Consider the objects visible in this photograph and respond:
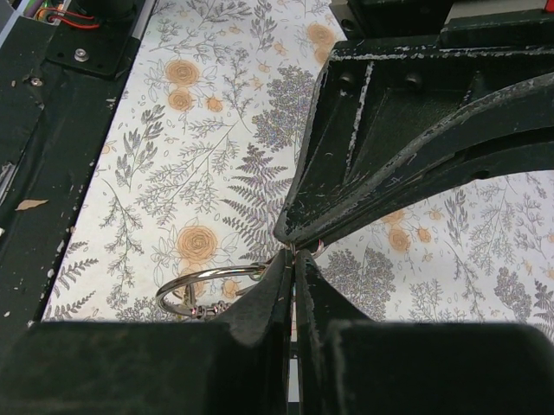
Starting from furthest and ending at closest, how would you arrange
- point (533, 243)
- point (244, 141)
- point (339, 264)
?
point (533, 243)
point (244, 141)
point (339, 264)

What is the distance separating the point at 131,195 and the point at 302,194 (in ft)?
0.91

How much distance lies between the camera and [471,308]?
440 mm

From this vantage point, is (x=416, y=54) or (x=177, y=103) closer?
(x=416, y=54)

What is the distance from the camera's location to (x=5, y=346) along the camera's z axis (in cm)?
31.0

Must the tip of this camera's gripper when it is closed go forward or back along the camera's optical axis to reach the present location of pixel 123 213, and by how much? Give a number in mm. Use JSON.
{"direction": "forward", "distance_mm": 227}

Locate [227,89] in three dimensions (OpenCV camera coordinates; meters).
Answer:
(-0.061, -0.146, 0.466)

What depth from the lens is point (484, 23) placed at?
0.362 feet

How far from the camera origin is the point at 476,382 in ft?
0.10

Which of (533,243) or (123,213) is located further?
(533,243)

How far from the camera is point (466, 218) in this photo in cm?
49.1

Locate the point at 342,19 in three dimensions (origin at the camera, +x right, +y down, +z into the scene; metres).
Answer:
(0.026, -0.075, 0.147)

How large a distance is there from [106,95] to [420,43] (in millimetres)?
379

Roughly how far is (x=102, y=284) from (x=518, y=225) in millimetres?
531

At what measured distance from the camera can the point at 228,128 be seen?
445mm

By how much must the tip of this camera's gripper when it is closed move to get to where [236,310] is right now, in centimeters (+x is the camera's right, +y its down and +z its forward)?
(-1.6, 0.4, -6.3)

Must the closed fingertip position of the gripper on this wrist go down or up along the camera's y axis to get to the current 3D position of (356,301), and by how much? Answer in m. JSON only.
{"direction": "down", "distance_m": 0.083}

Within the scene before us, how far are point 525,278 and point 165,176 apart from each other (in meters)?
0.47

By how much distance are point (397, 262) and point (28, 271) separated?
0.38 m

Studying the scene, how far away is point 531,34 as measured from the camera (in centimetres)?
10.5

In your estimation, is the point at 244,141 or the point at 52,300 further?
the point at 244,141

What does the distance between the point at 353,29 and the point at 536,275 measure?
495mm

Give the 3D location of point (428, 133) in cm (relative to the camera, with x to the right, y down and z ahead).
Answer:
(5.1, -2.5, 12.2)

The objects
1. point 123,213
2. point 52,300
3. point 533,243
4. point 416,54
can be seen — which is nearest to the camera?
point 416,54

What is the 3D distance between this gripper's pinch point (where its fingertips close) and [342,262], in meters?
0.28

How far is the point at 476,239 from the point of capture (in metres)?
0.48

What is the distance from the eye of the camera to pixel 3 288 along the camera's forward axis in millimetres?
324
